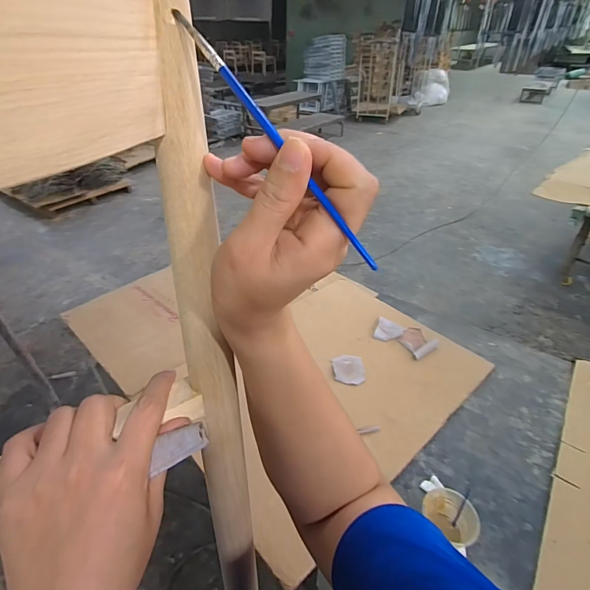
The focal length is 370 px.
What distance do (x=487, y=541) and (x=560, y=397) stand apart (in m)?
0.568

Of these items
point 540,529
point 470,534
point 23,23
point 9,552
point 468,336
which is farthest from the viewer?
point 468,336

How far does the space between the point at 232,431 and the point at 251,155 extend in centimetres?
22.3

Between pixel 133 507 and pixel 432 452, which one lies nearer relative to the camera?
pixel 133 507

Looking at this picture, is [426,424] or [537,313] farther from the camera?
[537,313]

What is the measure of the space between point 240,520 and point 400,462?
0.824m

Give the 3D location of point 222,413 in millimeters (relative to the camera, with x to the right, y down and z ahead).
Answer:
(-58, 94, 301)

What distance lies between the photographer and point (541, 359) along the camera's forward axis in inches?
51.98

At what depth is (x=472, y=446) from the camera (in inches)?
41.10

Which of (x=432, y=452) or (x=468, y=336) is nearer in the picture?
(x=432, y=452)

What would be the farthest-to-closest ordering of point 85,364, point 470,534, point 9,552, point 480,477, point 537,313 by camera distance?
point 537,313
point 85,364
point 480,477
point 470,534
point 9,552

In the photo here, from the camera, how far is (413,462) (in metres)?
1.012

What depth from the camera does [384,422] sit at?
1139 millimetres

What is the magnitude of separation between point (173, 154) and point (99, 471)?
0.654ft

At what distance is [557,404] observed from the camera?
1156 mm

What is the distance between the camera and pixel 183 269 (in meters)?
0.253

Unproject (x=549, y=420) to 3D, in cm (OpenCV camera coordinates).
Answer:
(76.1, 37.2, 110.7)

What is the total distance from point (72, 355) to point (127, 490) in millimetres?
2268

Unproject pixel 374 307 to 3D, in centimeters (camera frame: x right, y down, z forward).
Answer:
(33.2, 5.0, 154.4)

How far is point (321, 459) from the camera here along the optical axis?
31.7 centimetres

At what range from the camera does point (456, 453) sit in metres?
1.036

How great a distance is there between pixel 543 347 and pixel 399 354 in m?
1.320

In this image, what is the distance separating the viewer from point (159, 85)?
20.6cm
